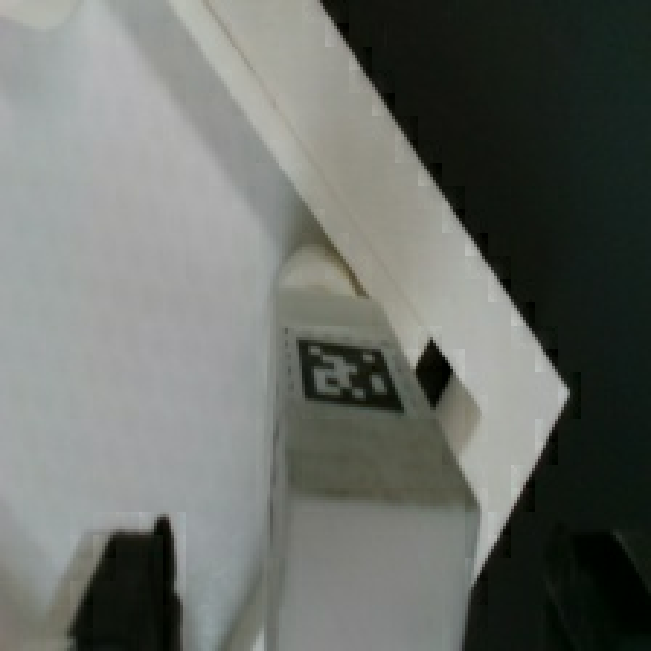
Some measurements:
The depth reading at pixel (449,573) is 2.8 in.
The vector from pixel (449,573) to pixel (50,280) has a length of 5.9 in.
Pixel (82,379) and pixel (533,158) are 6.6 in apart.
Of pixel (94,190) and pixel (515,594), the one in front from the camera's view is pixel (94,190).
